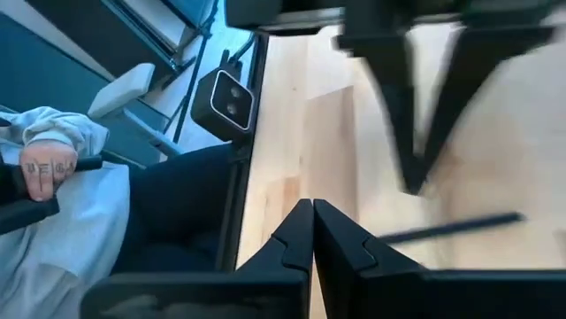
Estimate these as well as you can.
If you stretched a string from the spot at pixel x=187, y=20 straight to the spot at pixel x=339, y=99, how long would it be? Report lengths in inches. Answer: 109.3 inches
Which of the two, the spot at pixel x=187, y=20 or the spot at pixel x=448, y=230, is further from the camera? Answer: the spot at pixel x=187, y=20
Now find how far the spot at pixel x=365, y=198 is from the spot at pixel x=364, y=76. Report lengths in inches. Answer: 3.9 inches
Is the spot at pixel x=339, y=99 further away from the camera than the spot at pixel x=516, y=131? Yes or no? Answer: yes
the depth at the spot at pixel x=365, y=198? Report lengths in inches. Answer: 7.0 inches
